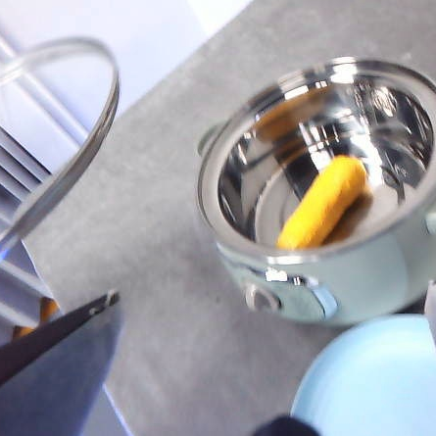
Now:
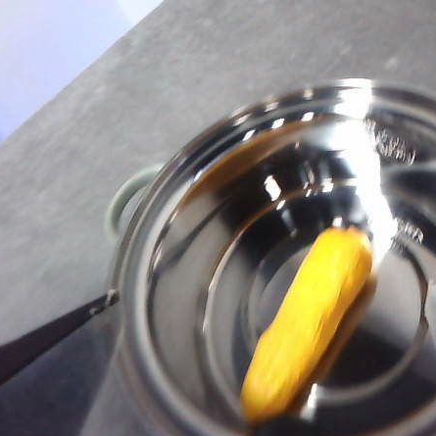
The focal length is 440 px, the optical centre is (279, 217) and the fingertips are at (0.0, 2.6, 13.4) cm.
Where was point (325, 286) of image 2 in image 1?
[331, 187]
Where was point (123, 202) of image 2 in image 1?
[205, 140]
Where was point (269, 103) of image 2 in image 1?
[299, 75]
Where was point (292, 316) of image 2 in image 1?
[309, 204]
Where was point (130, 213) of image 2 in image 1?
[209, 143]
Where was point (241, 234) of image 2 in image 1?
[282, 167]
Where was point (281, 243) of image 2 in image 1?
[309, 175]
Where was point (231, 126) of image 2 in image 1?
[276, 88]
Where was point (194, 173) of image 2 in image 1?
[252, 118]
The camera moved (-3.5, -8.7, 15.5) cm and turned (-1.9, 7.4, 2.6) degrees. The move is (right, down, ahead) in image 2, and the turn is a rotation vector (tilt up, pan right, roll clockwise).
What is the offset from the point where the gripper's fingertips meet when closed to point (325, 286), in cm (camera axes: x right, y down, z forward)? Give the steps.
Match in image 1: (331, 187)
Lens distortion: small
Without the rotation = (331, 187) rotated by (1.9, -7.4, -2.6) degrees = (272, 172)
Parallax in y = 172 - 286 = -114 px
Pixels from centre = 172 - 217 = -45 px
Depth = (focal length * move down - pixels from centre * move ahead) / parallax = (440 * (-8.7) - (-45) * 15.5) / (-114) = (-3828 - (-697.5)) / (-114) = -3130.5 / (-114) = 27.5 cm
Right of the camera = (x - centre x) * depth / focal length = (325 - 279) * 27.5 / 440 = 2.9 cm
Down from the camera = (y - centre y) * depth / focal length = (286 - 217) * 27.5 / 440 = 4.3 cm
Offset = (right, down, depth) - fingertips = (2.9, 4.3, 27.5) - (0.0, 2.6, 13.4) = (2.9, 1.7, 14.1) cm
Would the fingertips close on that exact spot? no
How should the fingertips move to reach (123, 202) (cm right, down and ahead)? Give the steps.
Match in image 1: (205, 140)
Lens distortion: small
Without the rotation = (205, 140) rotated by (1.9, -7.4, -2.6) degrees = (140, 127)
Parallax in y = 127 - 202 = -75 px
Pixels from centre = 127 - 217 = -90 px
Depth = (focal length * move down - pixels from centre * move ahead) / parallax = (440 * (-8.7) - (-90) * 15.5) / (-75) = (-3828 - (-1395)) / (-75) = -2433 / (-75) = 32.4 cm
Right of the camera = (x - centre x) * depth / focal length = (123 - 279) * 32.4 / 440 = -11.5 cm
Down from the camera = (y - centre y) * depth / focal length = (202 - 217) * 32.4 / 440 = -1.1 cm
Offset = (right, down, depth) - fingertips = (-11.5, -1.1, 32.4) - (0.0, 2.6, 13.4) = (-11.5, -3.7, 19.0) cm
Would the fingertips close on that exact spot? no
